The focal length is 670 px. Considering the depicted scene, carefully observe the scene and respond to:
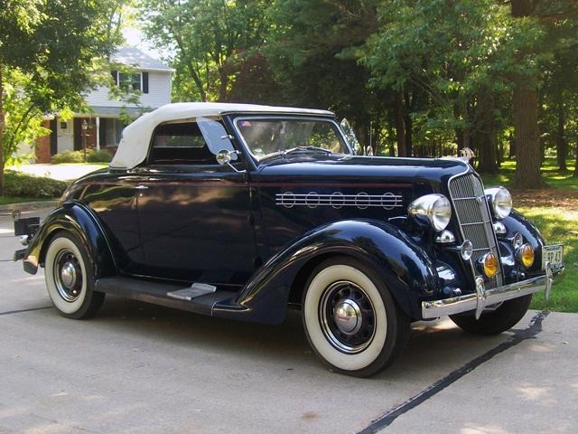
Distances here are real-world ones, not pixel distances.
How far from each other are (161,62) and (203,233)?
41931 millimetres

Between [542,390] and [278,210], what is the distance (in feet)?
7.36

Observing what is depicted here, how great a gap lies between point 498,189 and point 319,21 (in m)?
14.4

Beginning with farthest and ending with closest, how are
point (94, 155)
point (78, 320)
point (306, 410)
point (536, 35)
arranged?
point (94, 155), point (536, 35), point (78, 320), point (306, 410)

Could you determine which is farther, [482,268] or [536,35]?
[536,35]

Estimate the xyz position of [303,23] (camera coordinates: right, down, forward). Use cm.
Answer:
(45, -581, 2027)

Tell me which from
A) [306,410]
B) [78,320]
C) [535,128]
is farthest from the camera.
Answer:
[535,128]

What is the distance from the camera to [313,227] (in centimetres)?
505

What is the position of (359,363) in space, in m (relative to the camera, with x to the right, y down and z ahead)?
(0.48, 0.99, 4.57)

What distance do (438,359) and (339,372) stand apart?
0.86 metres

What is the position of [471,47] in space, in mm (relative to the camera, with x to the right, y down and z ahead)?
(3392, -3141, 12477)

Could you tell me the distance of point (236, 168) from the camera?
5.43 metres

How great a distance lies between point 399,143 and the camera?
2730cm

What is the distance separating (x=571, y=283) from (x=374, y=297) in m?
3.89

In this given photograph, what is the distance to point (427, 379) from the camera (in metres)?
4.60

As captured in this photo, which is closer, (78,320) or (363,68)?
(78,320)

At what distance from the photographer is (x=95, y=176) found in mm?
6531

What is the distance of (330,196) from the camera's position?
4.96 m

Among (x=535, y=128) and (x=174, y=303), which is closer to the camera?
(x=174, y=303)

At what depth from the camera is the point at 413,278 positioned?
430 centimetres

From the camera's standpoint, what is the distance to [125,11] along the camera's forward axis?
4344 cm

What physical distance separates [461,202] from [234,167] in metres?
1.81

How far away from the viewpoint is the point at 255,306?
4938mm
